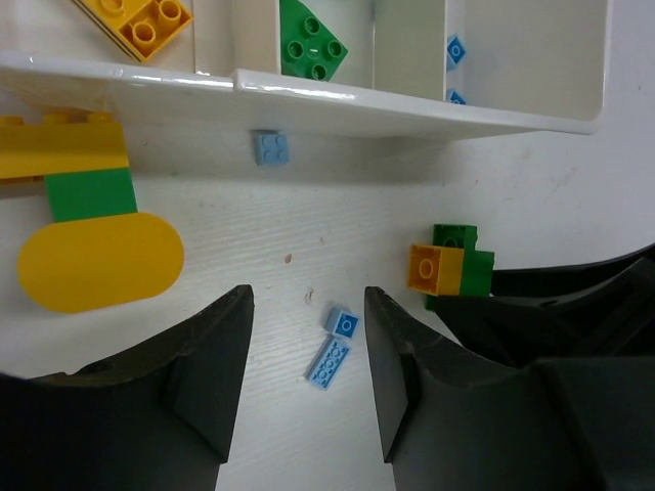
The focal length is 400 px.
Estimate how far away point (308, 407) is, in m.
0.255
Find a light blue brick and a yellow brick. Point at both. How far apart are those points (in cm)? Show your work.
Light blue brick: pixel (271, 145), depth ≈ 21.9 cm
Yellow brick: pixel (141, 26), depth ≈ 17.2 cm
Difference across the image ≈ 6.4 cm
Depth difference = 21.9 − 17.2 = 4.7 cm
Total distance = √(difference across the image² + depth difference²) = √(6.4² + 4.7²) = 7.9 cm
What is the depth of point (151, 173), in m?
0.201
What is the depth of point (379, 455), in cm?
28.5
